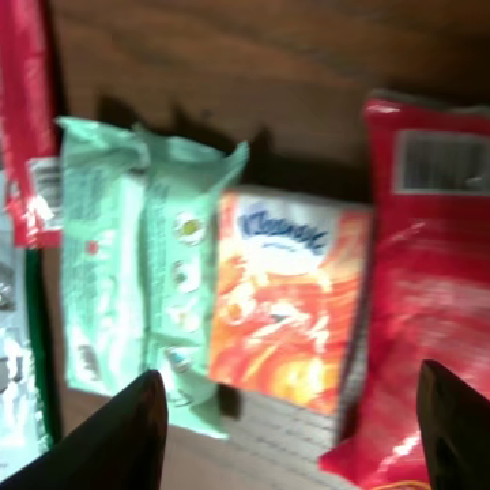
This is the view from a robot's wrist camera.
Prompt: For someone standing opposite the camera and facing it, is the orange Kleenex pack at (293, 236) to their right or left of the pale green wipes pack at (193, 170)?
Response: Left.

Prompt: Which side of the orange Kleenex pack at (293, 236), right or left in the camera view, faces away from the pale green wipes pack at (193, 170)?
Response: Right.

